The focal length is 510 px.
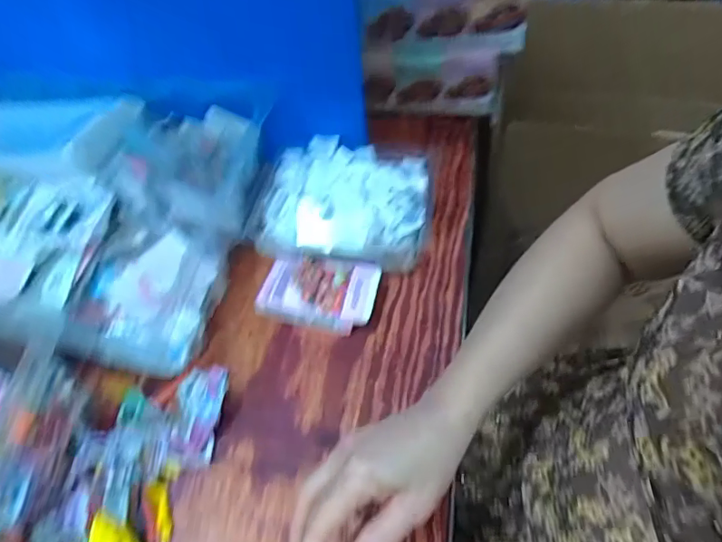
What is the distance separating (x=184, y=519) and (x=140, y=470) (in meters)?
0.06

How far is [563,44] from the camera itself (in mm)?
755

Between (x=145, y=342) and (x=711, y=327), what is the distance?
465 millimetres

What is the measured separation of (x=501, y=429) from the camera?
1.692 feet

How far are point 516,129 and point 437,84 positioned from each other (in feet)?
0.43

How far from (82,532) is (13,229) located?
298 mm

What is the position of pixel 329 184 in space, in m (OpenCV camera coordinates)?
(-0.038, -0.104, 0.617)

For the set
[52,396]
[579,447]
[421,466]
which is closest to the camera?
[421,466]

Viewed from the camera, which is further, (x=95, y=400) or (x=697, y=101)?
(x=697, y=101)

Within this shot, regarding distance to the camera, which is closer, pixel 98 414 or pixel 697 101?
pixel 98 414

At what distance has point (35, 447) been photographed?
16.76 inches

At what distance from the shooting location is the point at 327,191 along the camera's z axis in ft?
2.00

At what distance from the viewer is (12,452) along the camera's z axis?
408mm

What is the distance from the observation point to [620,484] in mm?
345

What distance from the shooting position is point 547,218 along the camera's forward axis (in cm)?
94.6

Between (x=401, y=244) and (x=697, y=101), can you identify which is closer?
(x=401, y=244)

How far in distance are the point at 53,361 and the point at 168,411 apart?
0.11 m

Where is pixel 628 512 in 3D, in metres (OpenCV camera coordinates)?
(0.174, 0.158, 0.334)

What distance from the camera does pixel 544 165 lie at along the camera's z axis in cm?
84.8

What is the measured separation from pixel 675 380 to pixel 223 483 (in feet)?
1.24

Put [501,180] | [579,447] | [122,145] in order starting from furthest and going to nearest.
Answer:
[501,180], [122,145], [579,447]

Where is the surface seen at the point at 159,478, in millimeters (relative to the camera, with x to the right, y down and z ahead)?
(-181, 186, 461)

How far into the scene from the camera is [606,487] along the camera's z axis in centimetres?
35.4
